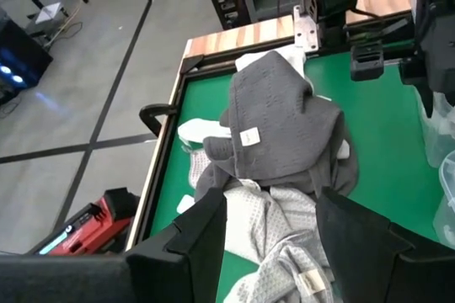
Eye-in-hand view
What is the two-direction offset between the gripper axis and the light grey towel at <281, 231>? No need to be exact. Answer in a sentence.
Move the gripper 41 mm right and 185 mm down.
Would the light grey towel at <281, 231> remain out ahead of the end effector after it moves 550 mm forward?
nope
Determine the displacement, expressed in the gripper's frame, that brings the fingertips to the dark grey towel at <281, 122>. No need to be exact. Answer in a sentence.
In the end effector's own frame, reaching the dark grey towel at <281, 122> takes a move of 41 mm right, 37 mm down and 292 mm forward.
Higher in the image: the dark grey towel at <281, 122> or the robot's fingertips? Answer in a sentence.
The dark grey towel at <281, 122> is higher in the image.
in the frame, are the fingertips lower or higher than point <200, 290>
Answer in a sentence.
The fingertips are higher in the frame.
